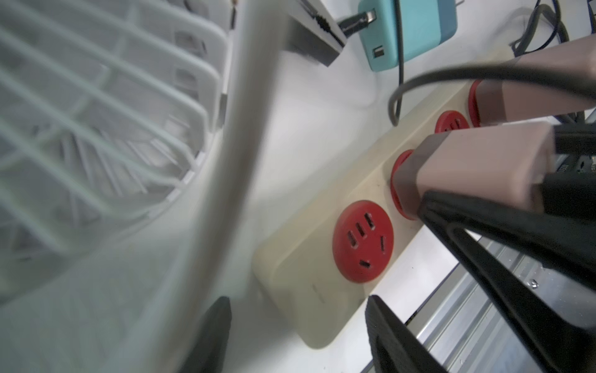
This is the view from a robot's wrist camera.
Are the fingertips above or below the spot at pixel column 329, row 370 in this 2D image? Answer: Above.
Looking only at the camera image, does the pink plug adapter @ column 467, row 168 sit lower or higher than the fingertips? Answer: Higher.
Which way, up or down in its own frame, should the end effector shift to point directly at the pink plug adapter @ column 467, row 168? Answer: Up.
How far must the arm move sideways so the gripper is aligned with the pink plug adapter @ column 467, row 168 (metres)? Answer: Right: 0.065 m.
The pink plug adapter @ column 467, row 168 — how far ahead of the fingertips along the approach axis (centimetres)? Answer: Approximately 1.2 cm.
